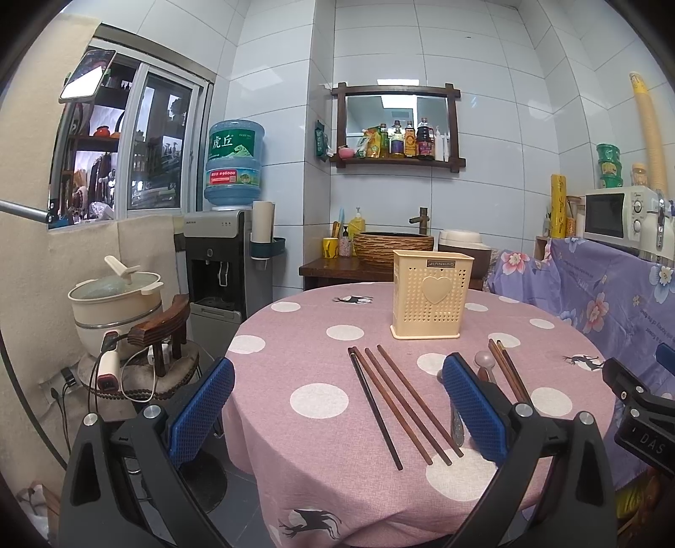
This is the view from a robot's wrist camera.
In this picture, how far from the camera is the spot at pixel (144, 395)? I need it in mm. Roughly 416 mm
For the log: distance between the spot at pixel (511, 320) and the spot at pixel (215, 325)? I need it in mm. Roughly 1120 mm
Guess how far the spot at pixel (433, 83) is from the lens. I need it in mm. Roughly 1165 mm
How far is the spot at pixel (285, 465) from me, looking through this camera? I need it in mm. Roughly 196 mm
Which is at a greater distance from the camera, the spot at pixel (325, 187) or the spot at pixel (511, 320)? The spot at pixel (325, 187)
